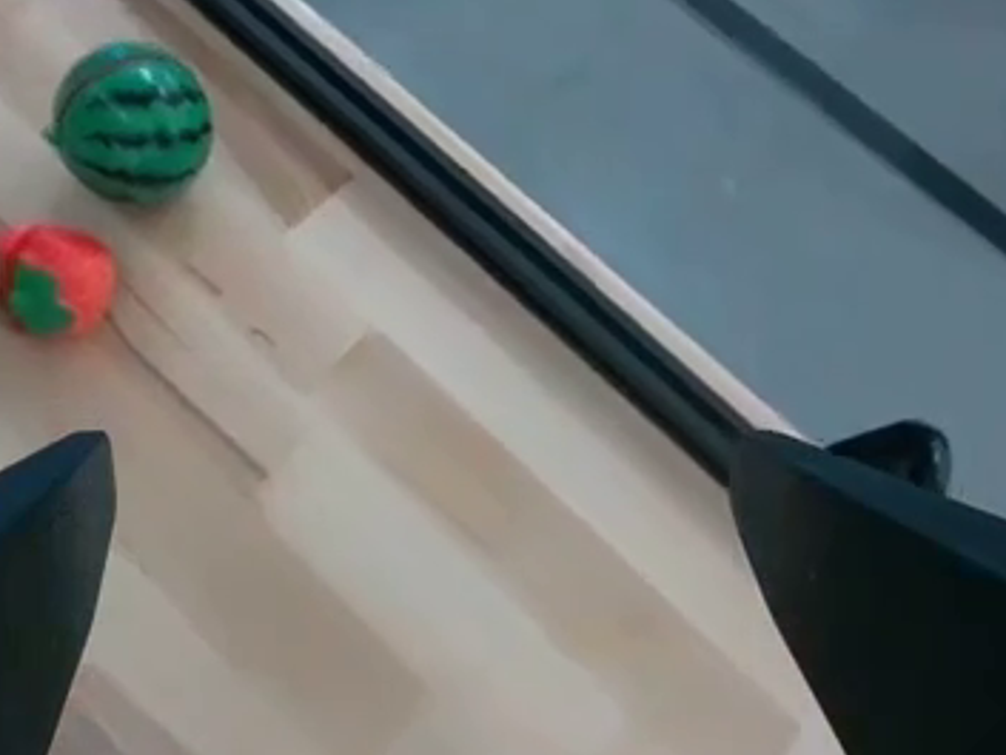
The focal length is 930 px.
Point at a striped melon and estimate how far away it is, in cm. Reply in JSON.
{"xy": [129, 132], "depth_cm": 34.6}
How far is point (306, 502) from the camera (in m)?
0.35
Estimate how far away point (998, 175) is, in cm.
160.2
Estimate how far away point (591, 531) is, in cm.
36.4
